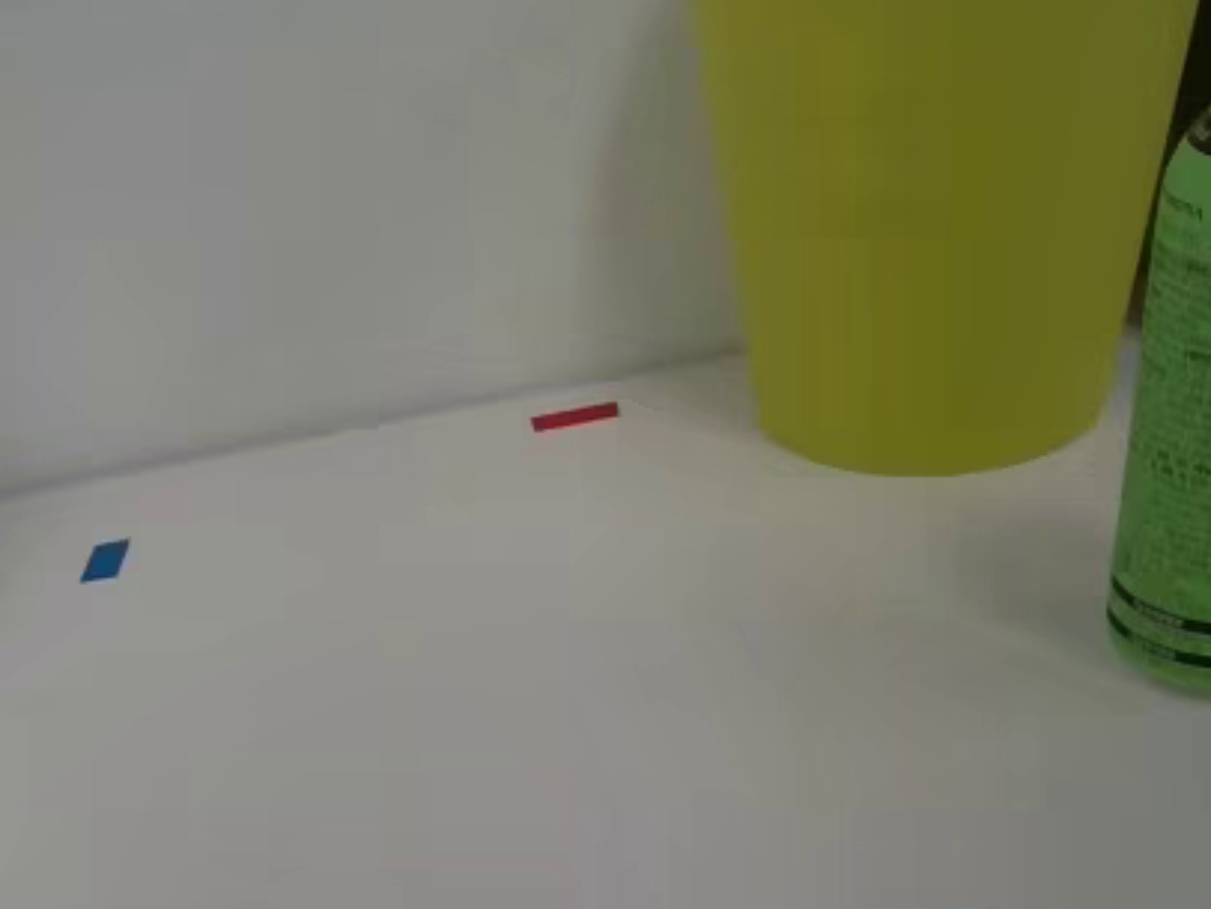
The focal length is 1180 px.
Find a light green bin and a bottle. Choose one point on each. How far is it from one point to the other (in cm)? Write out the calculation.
Light green bin: at (941, 144), depth ≈ 41.3 cm
Bottle: at (1182, 412), depth ≈ 32.1 cm
Offset across the image ≈ 11.7 cm
Depth offset = 41.3 − 32.1 = 9.2 cm
Distance = √(offset across the image² + depth offset²) = √(11.7² + 9.2²) = 14.9 cm
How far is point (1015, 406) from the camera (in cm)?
48.1
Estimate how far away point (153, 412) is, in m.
0.64
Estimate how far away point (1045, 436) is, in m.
0.49
